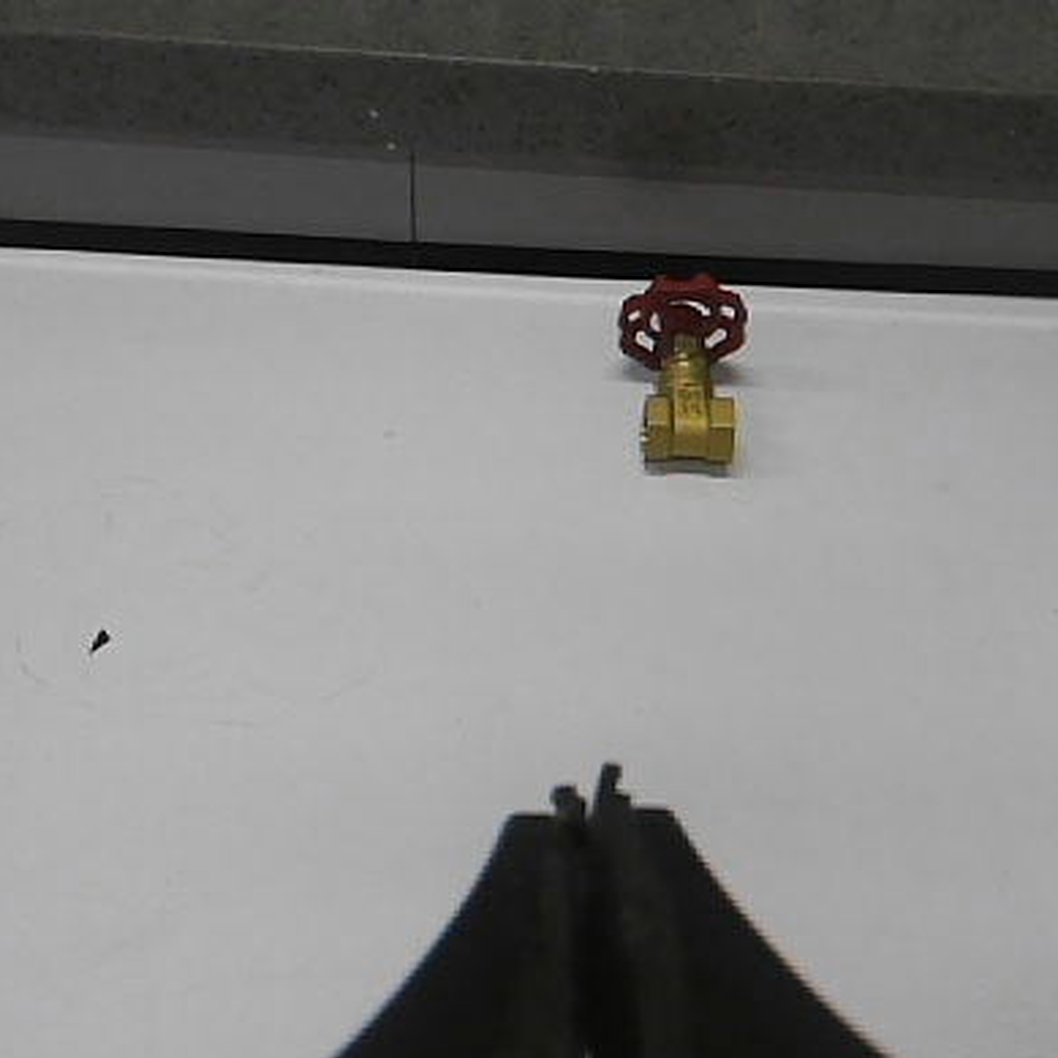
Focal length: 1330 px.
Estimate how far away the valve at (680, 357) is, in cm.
53.8
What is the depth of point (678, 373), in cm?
51.4
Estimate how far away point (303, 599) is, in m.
0.451
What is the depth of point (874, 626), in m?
0.457
